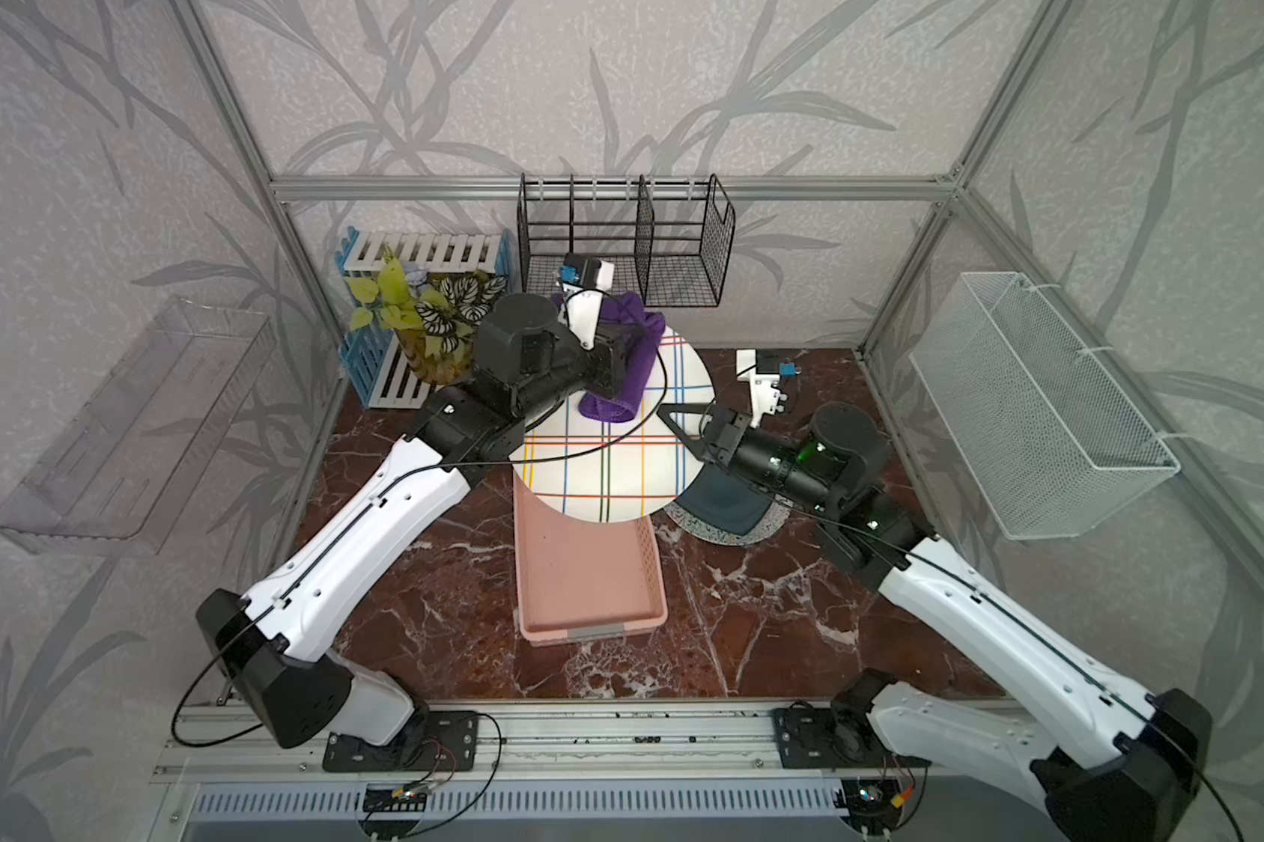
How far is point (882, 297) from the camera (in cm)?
117.1
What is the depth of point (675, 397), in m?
0.65
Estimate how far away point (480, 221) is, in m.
1.03
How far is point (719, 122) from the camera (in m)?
0.90
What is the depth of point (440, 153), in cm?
93.3
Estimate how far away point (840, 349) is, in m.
1.25
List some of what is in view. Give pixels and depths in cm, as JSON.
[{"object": "aluminium frame", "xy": [620, 186], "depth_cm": 93.8}]
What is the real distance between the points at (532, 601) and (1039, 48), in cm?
109.9
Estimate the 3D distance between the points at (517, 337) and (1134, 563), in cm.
81.0
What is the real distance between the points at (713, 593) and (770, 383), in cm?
42.7
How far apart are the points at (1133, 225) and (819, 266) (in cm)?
48.3
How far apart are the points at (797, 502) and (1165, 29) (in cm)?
70.7
